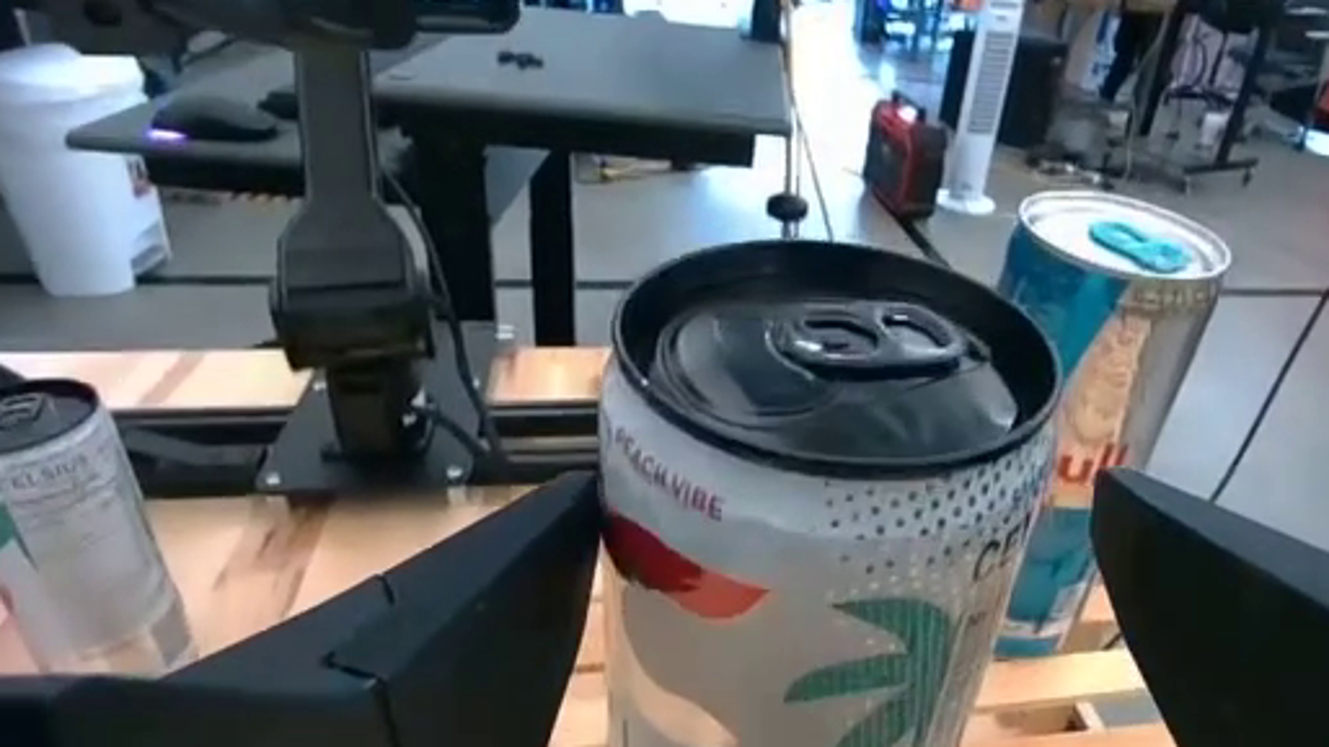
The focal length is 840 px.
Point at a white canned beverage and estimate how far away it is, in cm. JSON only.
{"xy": [50, 507], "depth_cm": 33.3}
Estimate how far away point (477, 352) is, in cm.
65.8
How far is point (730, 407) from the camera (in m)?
0.093
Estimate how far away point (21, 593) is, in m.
0.347
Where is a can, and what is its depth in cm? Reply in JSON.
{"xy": [831, 386], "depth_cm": 9.8}
